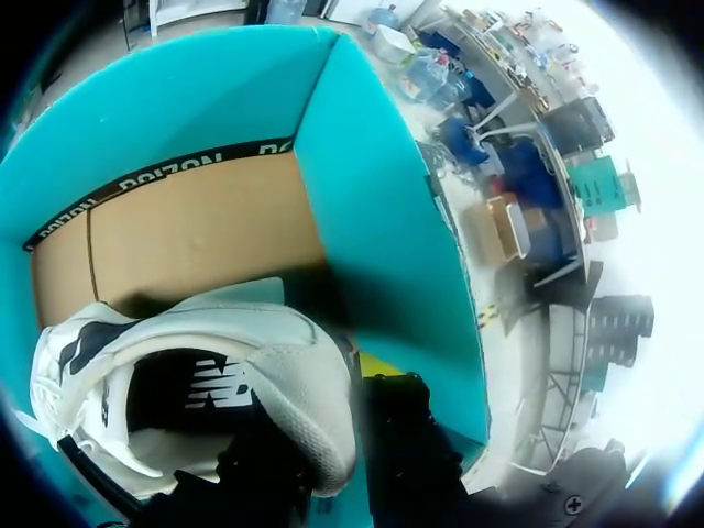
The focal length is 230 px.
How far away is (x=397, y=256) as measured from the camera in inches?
5.01

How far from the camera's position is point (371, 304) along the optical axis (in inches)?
6.77

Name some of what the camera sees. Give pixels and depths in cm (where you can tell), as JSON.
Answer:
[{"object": "white shoe", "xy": [220, 363]}, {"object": "teal box wall", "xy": [375, 198], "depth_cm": 12.8}]

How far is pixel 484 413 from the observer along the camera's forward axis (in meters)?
0.092

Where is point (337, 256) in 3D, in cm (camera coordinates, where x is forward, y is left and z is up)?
(20.2, 0.7, 0.9)

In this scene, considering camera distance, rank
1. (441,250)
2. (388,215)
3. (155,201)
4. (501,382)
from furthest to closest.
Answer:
1. (501,382)
2. (155,201)
3. (388,215)
4. (441,250)

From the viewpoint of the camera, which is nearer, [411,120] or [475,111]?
[411,120]

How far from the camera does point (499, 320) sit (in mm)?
1534

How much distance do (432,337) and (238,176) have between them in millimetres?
217

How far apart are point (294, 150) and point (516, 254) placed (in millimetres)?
1755

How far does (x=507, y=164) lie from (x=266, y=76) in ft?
7.291

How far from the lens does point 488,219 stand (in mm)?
1356

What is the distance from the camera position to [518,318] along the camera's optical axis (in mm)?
1677

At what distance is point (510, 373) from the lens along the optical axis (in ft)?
5.215

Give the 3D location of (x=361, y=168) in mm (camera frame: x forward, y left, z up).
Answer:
(130, -10, 58)

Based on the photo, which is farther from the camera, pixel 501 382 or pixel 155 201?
pixel 501 382

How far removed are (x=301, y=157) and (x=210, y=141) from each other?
0.299 ft

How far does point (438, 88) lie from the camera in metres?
1.261
